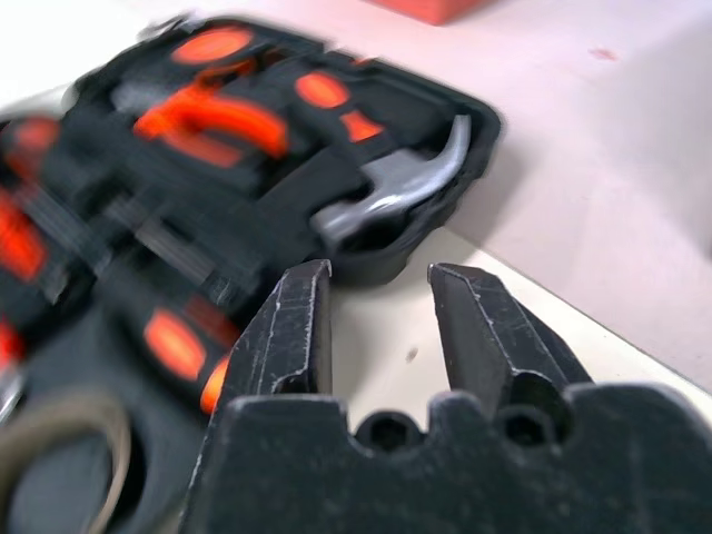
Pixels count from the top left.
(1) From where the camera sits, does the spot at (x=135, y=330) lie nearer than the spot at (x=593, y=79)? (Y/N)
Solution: Y
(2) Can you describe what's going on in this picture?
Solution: A dark gripper with two open jaws is in the foreground, pointing toward an open black case of black and orange tools on a pale surface. Much of the case is blurry, and a tan ring-shaped object sits at the lower left. Part of something red shows at the top edge.
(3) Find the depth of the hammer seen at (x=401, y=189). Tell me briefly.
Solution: Roughly 198 mm.
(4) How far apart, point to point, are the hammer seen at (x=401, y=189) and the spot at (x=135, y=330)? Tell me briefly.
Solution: Approximately 127 mm.
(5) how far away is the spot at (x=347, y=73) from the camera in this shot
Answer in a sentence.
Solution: I'd estimate 256 mm.
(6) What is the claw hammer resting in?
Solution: A black tool case
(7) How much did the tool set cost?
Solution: I can't tell its price from the photo.
